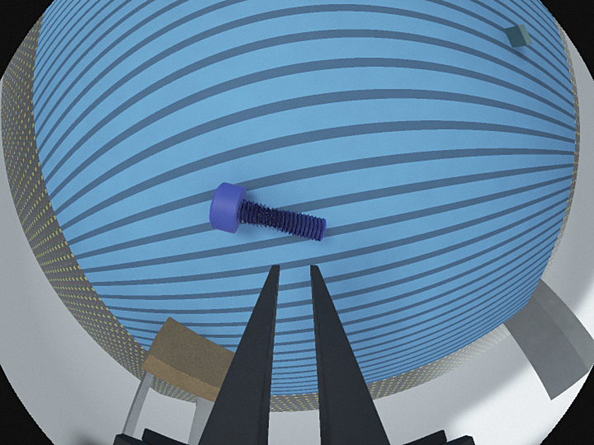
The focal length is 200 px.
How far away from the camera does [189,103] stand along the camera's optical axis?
5.32 inches

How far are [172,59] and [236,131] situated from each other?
0.098 metres

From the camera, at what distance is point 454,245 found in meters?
0.201

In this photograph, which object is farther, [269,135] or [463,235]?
[463,235]

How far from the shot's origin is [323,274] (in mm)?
209

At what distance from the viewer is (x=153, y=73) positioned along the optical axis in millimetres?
118

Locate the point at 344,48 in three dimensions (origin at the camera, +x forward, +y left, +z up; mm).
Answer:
(119, -38, 140)

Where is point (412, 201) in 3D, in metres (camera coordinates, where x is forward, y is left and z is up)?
(0.176, -0.112, 0.020)

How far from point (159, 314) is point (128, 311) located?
0.085m

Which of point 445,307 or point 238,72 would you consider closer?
point 238,72

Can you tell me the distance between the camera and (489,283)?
0.242 meters

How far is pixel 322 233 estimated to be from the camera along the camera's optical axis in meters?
0.157

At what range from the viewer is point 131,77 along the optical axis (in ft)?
0.377

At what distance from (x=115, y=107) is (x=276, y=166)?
0.613 ft

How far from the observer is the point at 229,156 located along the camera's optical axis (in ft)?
0.514

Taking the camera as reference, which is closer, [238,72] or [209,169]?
[238,72]

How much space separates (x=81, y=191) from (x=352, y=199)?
1.093ft
